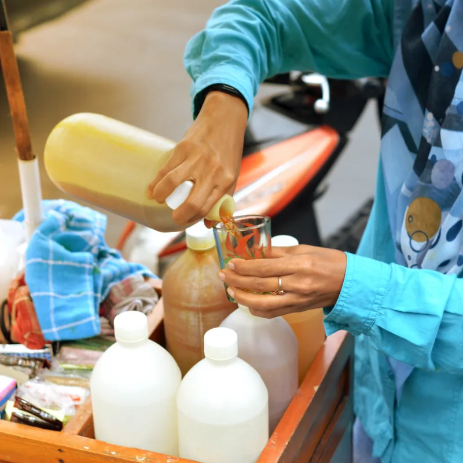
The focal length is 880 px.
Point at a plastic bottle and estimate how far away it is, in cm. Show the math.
Position in the image: (117, 168)
Edge pixels: (50, 135), (218, 219)
Size in pixels = sqrt((218 - 50)**2 + (219 - 135)**2) = 188 px
True size ~ 24.8 cm
Depth = focal length * true size / size in pixels = 880 * 24.8 / 188 = 116.1 cm
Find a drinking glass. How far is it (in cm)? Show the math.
Position in the image: (242, 239)
Edge pixels: (219, 257), (269, 221)
Size in pixels = sqrt((269 - 219)**2 + (257 - 221)**2) = 62 px
True size ~ 7.4 cm
Depth = focal length * true size / size in pixels = 880 * 7.4 / 62 = 105.0 cm
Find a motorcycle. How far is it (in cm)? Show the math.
Position in the image: (283, 165)
Edge pixels: (156, 271), (383, 81)
Size in pixels = sqrt((383 - 156)**2 + (271 - 81)**2) = 296 px
True size ~ 85.1 cm
Depth = focal length * true size / size in pixels = 880 * 85.1 / 296 = 253.0 cm
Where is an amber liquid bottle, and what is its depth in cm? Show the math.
Position in the image: (194, 297)
Edge pixels: (183, 375), (202, 222)
Size in pixels = sqrt((202 - 183)**2 + (375 - 222)**2) = 154 px
True size ~ 20.4 cm
Depth = focal length * true size / size in pixels = 880 * 20.4 / 154 = 116.6 cm
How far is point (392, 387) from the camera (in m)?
1.274
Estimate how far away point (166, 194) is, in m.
1.070
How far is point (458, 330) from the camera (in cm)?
103.1
